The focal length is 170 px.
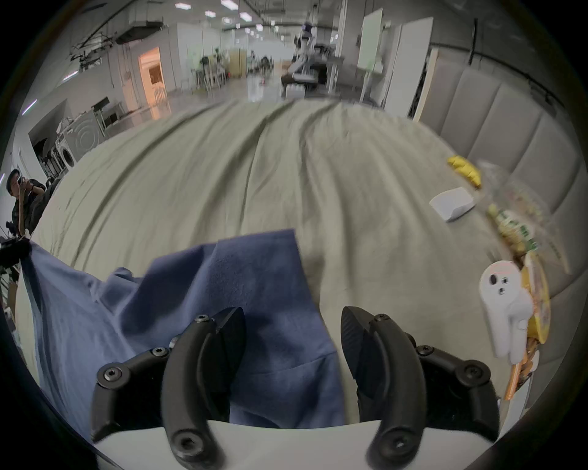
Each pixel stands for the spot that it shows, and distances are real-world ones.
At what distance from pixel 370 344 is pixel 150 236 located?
0.231 metres

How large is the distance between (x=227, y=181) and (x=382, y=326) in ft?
0.708

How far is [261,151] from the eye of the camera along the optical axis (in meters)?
0.240

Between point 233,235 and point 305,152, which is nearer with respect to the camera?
point 233,235

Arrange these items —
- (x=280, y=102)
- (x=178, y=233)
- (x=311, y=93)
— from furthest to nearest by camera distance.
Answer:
(x=311, y=93), (x=280, y=102), (x=178, y=233)

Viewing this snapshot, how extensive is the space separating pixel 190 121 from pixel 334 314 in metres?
0.510

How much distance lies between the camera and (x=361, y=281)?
0.141 meters

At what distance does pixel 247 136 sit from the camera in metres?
0.267

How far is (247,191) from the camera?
193 millimetres

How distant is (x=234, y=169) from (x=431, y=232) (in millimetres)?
268

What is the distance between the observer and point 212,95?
91.58 inches

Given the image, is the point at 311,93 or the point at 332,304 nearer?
the point at 332,304

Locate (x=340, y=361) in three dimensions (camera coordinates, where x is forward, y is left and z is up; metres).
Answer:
(0.140, -0.046, -0.126)

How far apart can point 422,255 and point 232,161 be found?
0.269 m

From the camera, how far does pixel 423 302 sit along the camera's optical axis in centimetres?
12.9

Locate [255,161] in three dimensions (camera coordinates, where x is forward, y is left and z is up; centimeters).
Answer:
(22.5, 5.4, 10.4)

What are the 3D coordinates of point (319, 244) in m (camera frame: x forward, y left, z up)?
(0.159, -0.023, -0.009)

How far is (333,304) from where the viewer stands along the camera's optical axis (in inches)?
5.14

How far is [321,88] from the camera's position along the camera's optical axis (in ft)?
7.808

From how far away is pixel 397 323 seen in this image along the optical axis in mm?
120

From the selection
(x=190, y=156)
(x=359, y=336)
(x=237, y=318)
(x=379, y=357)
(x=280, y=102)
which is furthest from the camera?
(x=280, y=102)

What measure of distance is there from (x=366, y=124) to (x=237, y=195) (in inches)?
13.59
